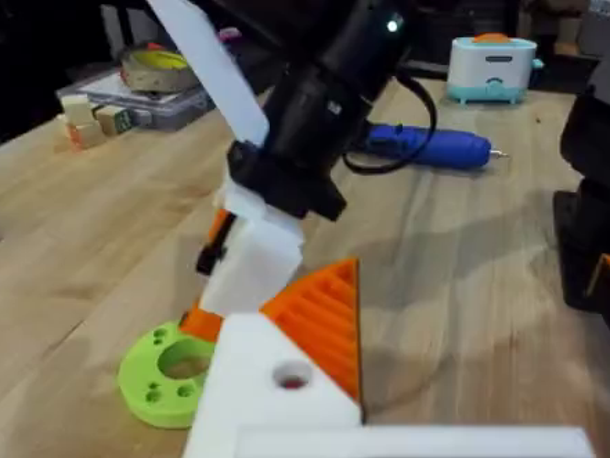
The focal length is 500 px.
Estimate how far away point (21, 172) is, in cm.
60.0
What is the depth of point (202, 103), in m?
0.747
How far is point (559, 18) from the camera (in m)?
2.233
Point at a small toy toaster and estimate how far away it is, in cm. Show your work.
Location: (494, 68)
Edges: (448, 68), (531, 68)
Size in pixels = 531 - 448 = 83 px
Real size: about 13.4 cm
Distance = focal length * real size / size in pixels = 500 * 13.4 / 83 = 80.7 cm
